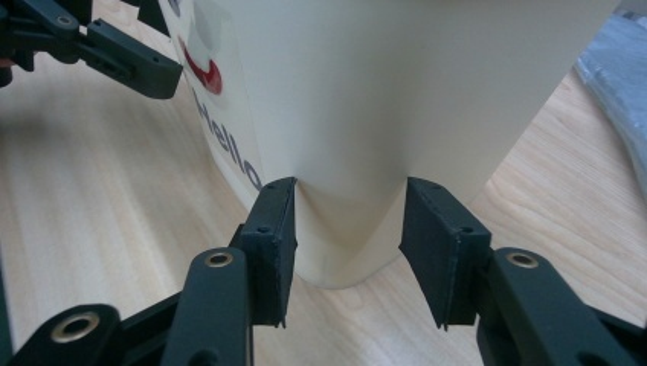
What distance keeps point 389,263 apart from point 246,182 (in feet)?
0.283

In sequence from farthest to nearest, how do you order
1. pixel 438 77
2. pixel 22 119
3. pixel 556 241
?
pixel 22 119 → pixel 556 241 → pixel 438 77

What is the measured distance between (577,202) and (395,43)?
0.635 ft

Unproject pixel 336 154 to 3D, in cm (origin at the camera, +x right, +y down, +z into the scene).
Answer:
(0.5, -0.9, 11.0)

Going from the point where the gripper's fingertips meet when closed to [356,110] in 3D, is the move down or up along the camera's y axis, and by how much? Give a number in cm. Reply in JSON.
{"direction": "up", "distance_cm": 2.8}

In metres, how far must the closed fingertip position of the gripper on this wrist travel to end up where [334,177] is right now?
0.010

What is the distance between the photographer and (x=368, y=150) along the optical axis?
107 mm

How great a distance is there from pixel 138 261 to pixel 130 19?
0.966 ft

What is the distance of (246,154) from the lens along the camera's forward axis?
0.149 metres

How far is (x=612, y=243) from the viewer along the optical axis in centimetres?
18.8

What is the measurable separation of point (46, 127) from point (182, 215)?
0.138m

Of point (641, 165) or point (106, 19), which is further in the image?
point (106, 19)

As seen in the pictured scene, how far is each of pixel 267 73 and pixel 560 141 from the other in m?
0.239

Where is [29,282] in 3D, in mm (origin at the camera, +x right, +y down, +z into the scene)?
(-143, 49, 161)

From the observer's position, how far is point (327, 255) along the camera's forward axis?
0.140 metres

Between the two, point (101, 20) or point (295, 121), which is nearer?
point (295, 121)

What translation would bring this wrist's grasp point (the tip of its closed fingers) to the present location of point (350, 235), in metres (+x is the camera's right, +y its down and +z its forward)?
(0.002, 0.015, 0.022)

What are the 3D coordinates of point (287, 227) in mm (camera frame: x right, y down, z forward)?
(-9, 11, 82)

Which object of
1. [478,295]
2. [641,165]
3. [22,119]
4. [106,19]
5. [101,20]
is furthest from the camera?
[106,19]

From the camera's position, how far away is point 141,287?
16.1cm

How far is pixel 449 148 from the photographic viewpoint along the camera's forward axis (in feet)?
0.383

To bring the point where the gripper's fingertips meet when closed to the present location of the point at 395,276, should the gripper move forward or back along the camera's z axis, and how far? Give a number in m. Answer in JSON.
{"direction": "forward", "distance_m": 0.057}

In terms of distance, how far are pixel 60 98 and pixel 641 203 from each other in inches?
16.37

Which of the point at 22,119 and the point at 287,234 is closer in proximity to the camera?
the point at 287,234

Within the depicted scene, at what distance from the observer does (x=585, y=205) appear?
0.674ft

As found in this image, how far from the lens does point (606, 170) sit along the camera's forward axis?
227 mm

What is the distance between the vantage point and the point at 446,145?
0.376 ft
